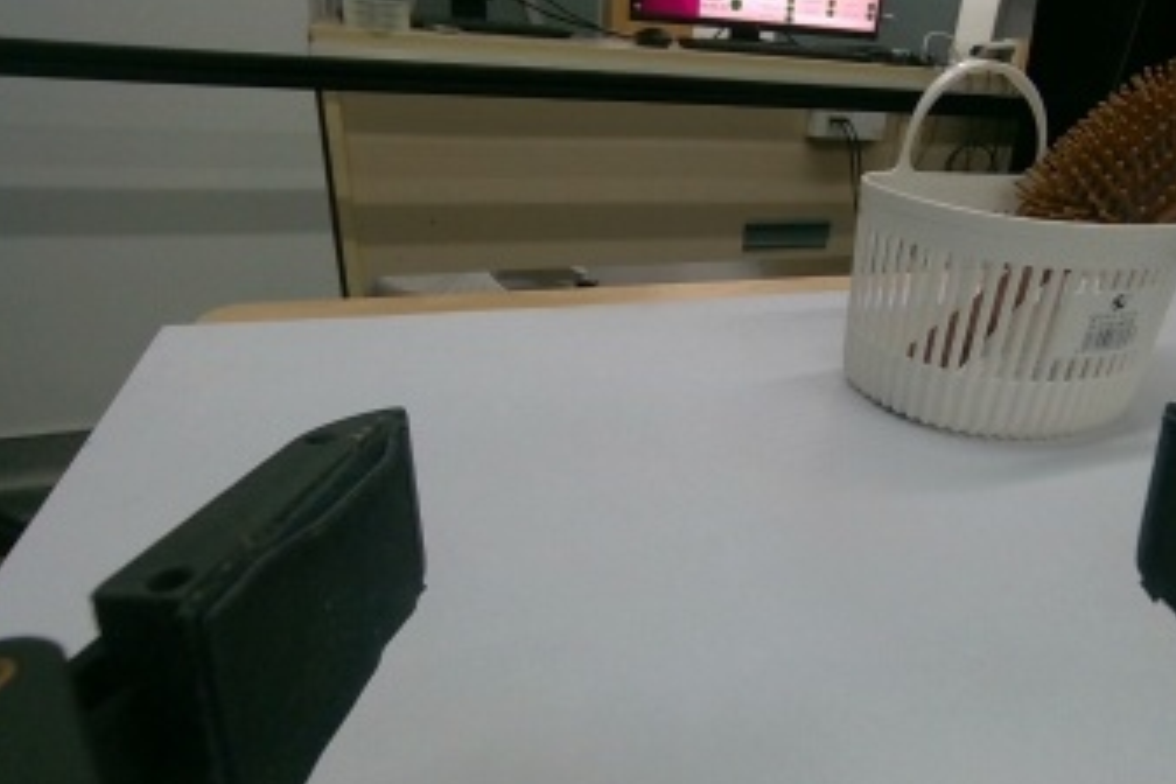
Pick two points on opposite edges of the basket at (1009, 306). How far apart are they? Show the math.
True span ~ 14.3 cm
Edge pixels: (862, 203), (1161, 322)
Apparent span = sqrt((1161 - 862)**2 + (322 - 203)**2) = 322 px
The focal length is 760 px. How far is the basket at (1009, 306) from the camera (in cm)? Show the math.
Distance = focal length * true span / apparent span = 760 * 14.3 / 322 = 33.8 cm
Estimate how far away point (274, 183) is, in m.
1.253
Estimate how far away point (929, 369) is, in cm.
33.9
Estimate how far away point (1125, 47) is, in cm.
124.5
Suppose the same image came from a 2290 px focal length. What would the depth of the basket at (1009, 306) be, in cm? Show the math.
Distance = focal length * true span / apparent span = 2290 * 14.3 / 322 = 101.7 cm
